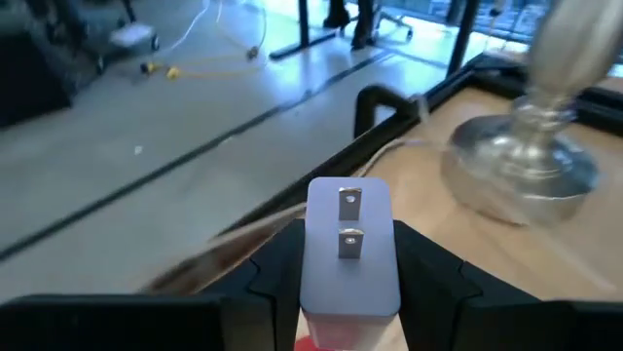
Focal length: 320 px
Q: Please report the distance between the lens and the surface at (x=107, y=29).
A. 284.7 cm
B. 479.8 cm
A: A.
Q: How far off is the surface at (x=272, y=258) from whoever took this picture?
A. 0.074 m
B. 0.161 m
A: A.
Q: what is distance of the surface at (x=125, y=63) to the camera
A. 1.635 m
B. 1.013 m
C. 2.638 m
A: C.
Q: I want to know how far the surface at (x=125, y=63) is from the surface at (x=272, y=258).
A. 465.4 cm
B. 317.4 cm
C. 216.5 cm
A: B.
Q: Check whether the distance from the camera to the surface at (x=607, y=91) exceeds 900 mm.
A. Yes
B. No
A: B.
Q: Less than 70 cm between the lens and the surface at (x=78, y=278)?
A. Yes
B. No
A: B.
